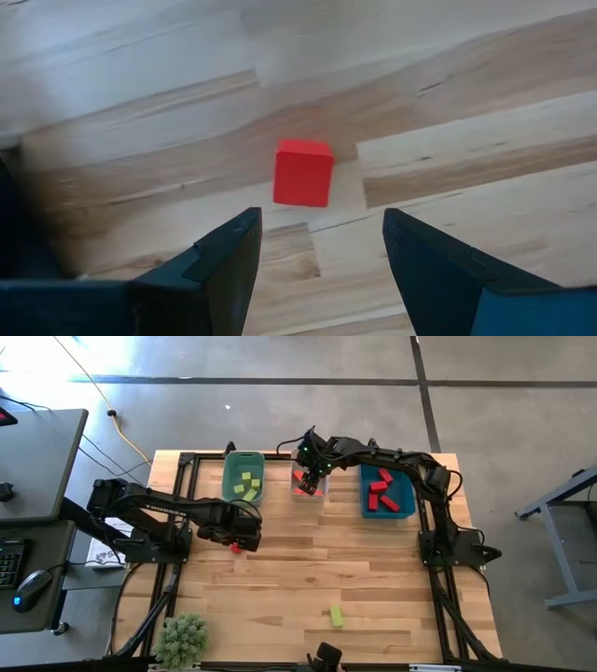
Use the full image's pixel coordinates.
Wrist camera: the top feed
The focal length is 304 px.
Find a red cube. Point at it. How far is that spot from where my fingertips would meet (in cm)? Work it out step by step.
Where the fingertips would meet: pixel (328, 224), depth ≈ 11.0 cm
Red cube: pixel (304, 173), depth ≈ 15.6 cm
Ahead = object depth − fingertip depth = 15.6 − 11.0 = 4.6 cm
Right of the fingertips ≈ -0.8 cm
Down from the fingertips ≈ -1.8 cm
Straight-line distance = √(ahead² + right² + down²) = √(4.6² + (-0.8)² + (-1.8)²) = 5.0 cm
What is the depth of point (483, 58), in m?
0.16
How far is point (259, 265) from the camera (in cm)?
20.4
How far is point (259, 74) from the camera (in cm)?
16.6
